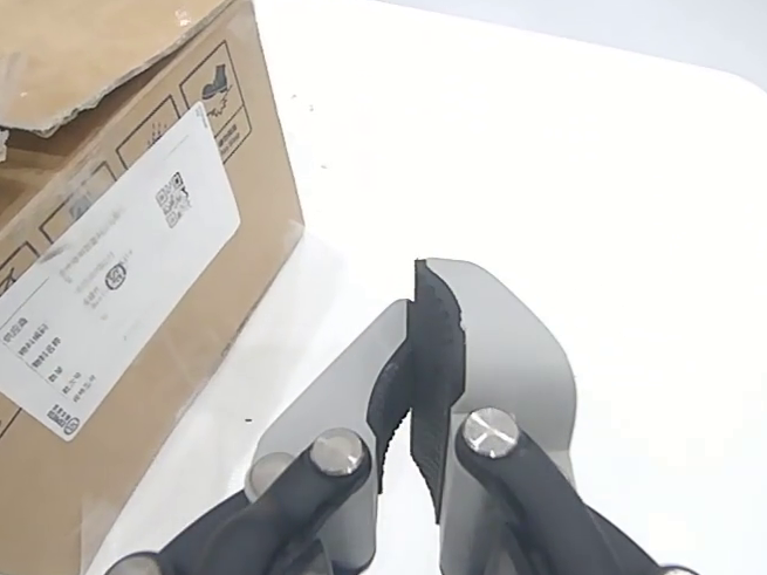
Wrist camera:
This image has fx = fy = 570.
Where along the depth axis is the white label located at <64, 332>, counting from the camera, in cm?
Its depth is about 20.1 cm.

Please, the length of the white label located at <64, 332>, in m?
0.125 m.

